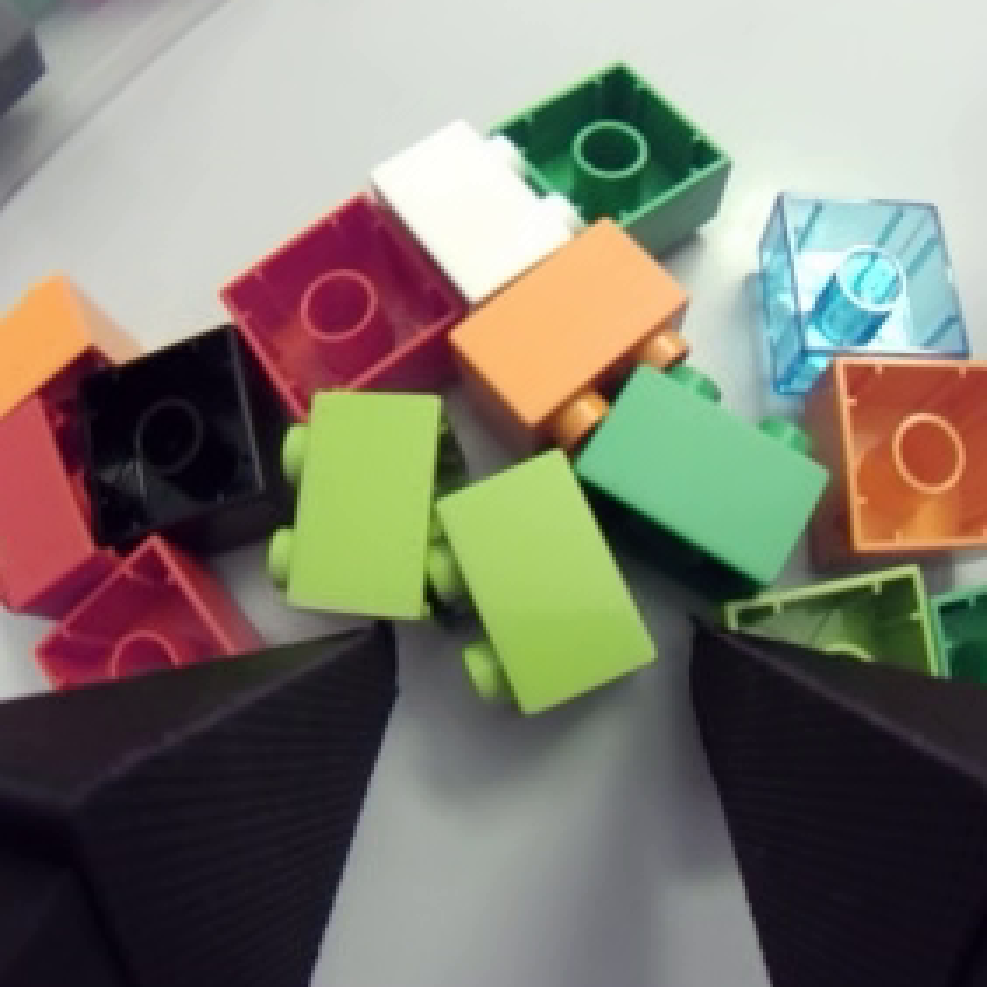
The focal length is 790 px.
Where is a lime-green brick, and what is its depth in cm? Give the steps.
Pixel: (540, 579)
Edges: (483, 480), (578, 694)
Size in the image = sqrt((578 - 483)**2 + (694 - 480)**2) = 234 px
Real size ~ 3.1 cm
Depth = focal length * real size / size in the image = 790 * 3.1 / 234 = 10.5 cm
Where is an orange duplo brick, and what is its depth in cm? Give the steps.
Pixel: (561, 334)
Edges: (491, 406), (664, 268)
Size in the image = sqrt((664 - 491)**2 + (406 - 268)**2) = 221 px
Real size ~ 3.3 cm
Depth = focal length * real size / size in the image = 790 * 3.3 / 221 = 11.8 cm
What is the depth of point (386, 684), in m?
0.111
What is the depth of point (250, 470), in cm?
12.9
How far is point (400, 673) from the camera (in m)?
0.129
